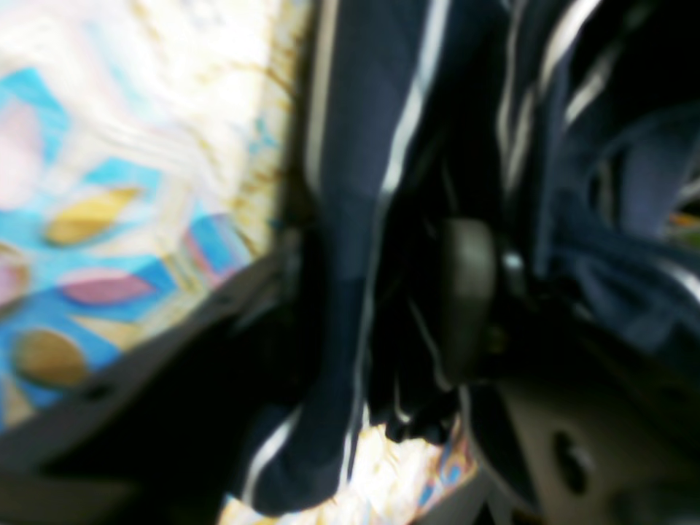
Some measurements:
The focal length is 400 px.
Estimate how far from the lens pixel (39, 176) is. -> 8.3 centimetres
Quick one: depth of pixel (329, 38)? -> 10.5 centimetres
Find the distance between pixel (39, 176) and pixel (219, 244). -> 3.9 centimetres
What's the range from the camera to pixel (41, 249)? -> 8.6 centimetres
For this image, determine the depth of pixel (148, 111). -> 9.2 centimetres
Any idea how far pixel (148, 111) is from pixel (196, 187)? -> 1.9 centimetres
